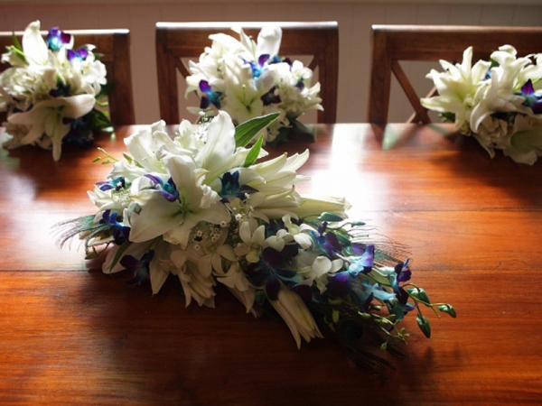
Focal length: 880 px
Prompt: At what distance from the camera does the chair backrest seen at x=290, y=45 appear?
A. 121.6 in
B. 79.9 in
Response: B. 79.9 in

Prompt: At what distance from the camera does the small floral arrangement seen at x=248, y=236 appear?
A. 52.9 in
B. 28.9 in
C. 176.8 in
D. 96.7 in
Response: A. 52.9 in

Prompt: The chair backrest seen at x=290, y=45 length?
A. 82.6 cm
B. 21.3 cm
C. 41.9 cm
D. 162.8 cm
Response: C. 41.9 cm

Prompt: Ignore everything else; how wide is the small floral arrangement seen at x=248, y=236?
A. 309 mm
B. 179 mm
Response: A. 309 mm

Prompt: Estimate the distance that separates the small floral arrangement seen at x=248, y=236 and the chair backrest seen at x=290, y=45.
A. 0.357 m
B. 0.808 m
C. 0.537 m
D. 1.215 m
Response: B. 0.808 m

